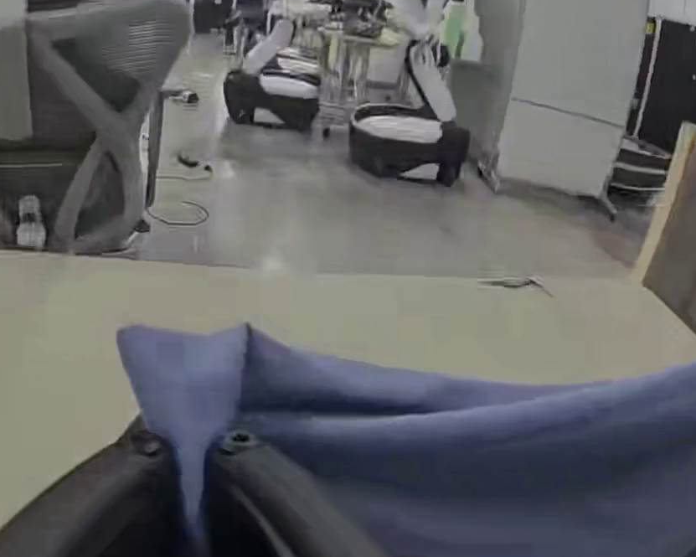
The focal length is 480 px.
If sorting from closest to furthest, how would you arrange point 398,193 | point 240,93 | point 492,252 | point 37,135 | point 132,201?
1. point 37,135
2. point 132,201
3. point 492,252
4. point 398,193
5. point 240,93

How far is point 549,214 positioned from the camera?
2.840 m

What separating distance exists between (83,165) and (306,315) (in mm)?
466

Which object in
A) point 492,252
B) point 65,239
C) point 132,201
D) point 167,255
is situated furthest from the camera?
point 492,252

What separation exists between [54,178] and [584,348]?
0.984m

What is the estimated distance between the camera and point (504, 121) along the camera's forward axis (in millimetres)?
2864

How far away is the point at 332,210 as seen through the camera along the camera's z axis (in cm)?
224.5

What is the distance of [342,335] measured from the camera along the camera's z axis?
2.327 feet

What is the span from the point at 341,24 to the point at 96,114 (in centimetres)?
290.9

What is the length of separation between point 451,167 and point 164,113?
2092mm

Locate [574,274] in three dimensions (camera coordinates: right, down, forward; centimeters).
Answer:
(109.4, 1.2, 218.7)

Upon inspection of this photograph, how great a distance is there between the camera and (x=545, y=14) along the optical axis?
252.2 centimetres

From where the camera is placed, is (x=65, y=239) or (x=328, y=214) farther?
(x=328, y=214)

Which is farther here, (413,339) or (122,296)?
(413,339)

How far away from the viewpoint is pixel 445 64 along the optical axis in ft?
8.874

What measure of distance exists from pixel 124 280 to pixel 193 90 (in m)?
3.674

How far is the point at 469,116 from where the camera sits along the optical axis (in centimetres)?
327.3

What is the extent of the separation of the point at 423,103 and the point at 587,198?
1412mm

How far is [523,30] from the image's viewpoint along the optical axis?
2567 mm

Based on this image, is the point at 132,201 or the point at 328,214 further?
the point at 328,214

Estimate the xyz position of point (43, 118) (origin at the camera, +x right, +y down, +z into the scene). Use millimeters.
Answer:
(-454, -242, 588)

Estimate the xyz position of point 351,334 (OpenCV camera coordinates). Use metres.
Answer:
(0.007, 0.083, 0.715)

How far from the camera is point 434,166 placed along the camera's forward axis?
2.772 m
